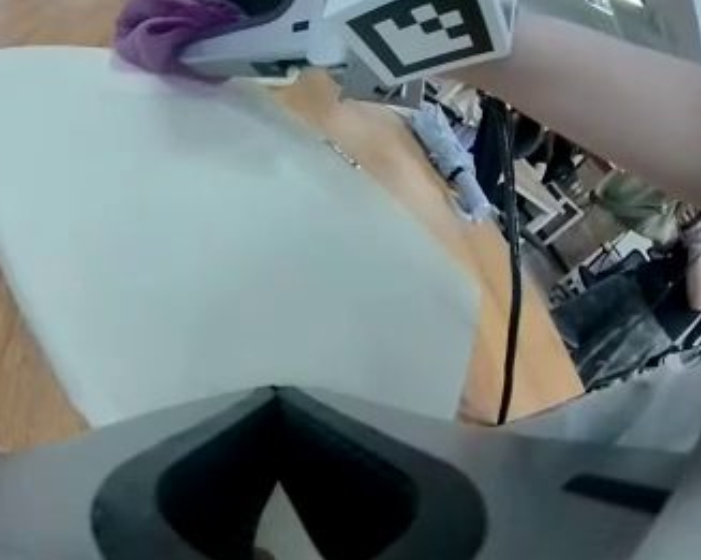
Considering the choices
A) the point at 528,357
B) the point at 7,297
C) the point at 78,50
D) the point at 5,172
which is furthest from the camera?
the point at 528,357

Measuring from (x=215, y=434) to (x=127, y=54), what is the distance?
0.747 ft

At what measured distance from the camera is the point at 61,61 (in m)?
0.115

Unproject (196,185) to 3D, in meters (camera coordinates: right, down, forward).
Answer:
(-0.075, -0.046, 0.142)

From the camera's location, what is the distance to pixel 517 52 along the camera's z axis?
0.514 ft

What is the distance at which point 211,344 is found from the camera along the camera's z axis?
12.1 cm

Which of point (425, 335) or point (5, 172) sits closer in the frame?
point (5, 172)

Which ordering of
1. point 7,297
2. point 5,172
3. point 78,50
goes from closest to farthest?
point 5,172 → point 7,297 → point 78,50

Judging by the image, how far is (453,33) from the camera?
11.1 cm

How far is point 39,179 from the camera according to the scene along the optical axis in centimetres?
8.8

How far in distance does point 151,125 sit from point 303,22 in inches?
4.00

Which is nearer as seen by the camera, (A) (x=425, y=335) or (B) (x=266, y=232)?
(B) (x=266, y=232)

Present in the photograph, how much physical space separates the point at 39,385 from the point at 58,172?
96mm

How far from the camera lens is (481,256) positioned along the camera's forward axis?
480 millimetres

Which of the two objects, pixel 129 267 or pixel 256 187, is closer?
pixel 129 267

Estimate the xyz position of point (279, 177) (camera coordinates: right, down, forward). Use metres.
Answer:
(-0.042, -0.063, 0.187)

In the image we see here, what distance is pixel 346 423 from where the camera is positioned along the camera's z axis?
89 millimetres

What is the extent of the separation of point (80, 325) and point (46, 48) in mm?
182

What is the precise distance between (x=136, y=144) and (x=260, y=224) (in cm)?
7.7

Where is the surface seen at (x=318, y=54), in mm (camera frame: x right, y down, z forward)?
(-11, -110, 135)

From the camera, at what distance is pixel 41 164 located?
9.1cm

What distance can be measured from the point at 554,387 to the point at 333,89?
1.980ft

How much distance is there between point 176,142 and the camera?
0.481 feet
